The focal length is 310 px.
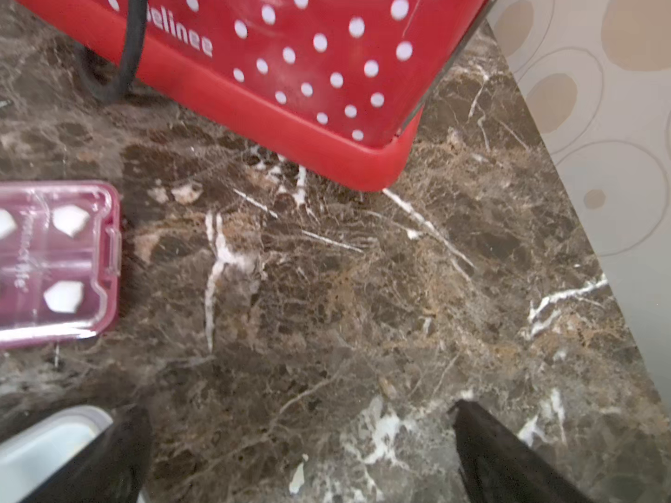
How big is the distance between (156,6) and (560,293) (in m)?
0.300

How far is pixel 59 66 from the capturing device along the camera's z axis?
16.9 centimetres

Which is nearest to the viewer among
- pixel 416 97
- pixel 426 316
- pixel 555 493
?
pixel 555 493

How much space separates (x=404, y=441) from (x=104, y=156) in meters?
0.217

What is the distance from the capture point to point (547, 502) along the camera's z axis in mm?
67

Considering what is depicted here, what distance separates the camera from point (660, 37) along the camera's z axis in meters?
0.289

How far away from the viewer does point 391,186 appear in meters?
0.225

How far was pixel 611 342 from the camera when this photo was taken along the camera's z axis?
0.242 metres

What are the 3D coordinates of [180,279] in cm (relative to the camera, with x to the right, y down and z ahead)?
(-8.1, 1.4, 15.5)

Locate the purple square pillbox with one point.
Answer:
[15, 265]

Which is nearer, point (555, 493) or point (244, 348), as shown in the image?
point (555, 493)

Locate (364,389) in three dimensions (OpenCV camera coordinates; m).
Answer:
(0.014, 0.068, 0.169)

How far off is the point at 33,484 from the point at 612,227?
0.437m

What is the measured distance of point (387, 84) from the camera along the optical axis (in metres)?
0.141

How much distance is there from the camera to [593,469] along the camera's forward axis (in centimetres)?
20.1

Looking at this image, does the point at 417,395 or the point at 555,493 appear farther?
the point at 417,395

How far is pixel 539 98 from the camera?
377mm

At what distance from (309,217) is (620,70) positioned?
331 mm
